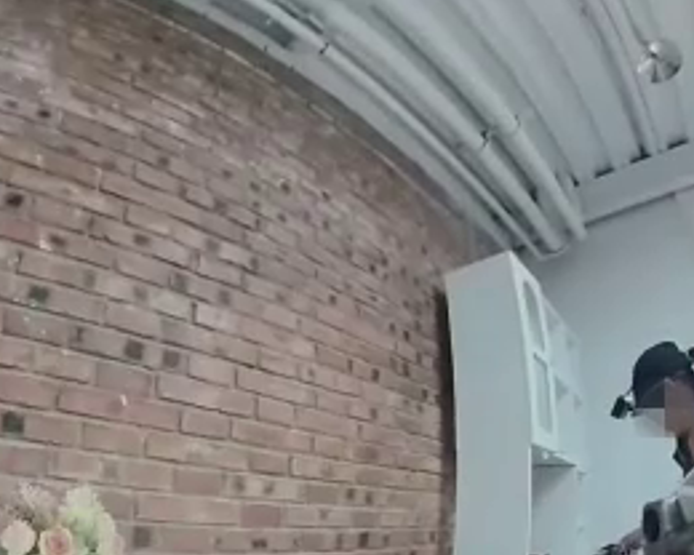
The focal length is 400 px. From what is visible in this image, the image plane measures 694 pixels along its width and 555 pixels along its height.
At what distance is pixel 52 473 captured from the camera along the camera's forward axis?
48.2 centimetres

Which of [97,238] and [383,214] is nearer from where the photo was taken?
[97,238]

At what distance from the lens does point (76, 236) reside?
696mm

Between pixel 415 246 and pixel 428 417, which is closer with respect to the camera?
pixel 428 417

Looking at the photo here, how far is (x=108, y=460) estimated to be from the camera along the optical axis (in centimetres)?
56.6

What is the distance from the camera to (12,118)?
68.7cm

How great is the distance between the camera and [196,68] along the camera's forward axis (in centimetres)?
120.5

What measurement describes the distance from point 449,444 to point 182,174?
128.9cm

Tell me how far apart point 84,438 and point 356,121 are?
5.484 feet

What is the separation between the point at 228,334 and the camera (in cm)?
88.6

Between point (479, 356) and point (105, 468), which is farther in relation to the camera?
point (479, 356)

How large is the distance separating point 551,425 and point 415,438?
1.773 ft

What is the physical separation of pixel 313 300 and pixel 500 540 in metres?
0.953

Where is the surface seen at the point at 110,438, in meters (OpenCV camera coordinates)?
(-0.407, 0.272, 0.586)

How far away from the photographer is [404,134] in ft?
6.767

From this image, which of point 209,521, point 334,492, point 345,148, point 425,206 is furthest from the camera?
point 425,206

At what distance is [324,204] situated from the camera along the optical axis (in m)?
1.385

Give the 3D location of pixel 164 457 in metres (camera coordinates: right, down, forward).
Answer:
(-0.332, 0.332, 0.652)

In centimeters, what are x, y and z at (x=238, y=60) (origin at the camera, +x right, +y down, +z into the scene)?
(-32.0, -77.0, 139.4)

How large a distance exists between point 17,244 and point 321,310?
79.3 centimetres

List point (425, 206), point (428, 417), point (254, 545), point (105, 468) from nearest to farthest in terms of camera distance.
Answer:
1. point (105, 468)
2. point (254, 545)
3. point (428, 417)
4. point (425, 206)

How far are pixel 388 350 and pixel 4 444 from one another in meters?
1.139

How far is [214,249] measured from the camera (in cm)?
95.6
